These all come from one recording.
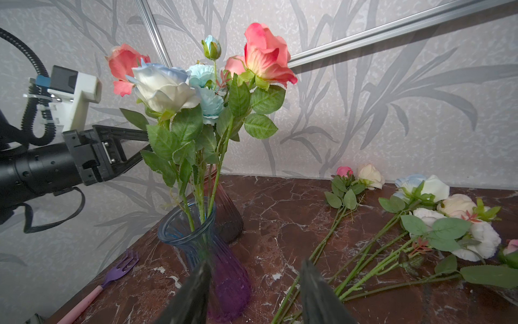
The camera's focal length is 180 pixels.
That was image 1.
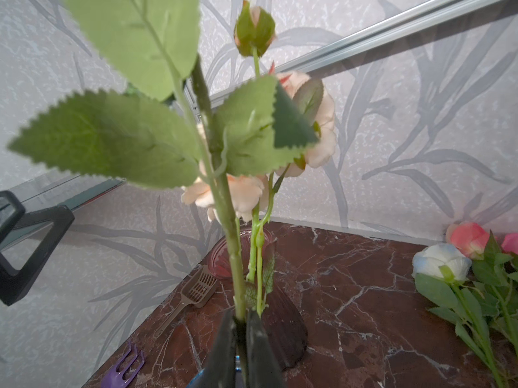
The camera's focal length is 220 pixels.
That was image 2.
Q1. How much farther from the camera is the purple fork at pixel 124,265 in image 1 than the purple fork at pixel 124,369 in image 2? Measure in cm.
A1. 13.6 centimetres.

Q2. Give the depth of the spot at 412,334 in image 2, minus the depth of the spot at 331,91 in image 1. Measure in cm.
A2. -19.8 centimetres.

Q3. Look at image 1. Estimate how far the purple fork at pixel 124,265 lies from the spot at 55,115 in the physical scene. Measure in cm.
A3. 51.8 centimetres.

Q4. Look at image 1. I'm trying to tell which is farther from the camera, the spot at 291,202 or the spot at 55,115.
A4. The spot at 291,202.

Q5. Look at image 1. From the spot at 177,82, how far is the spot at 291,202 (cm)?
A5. 50.0 centimetres.

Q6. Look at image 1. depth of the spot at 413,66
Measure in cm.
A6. 44.5 centimetres.

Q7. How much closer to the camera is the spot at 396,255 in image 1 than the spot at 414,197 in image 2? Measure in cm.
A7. 14.2 centimetres.

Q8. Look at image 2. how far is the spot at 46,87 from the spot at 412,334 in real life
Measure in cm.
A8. 81.5 centimetres.

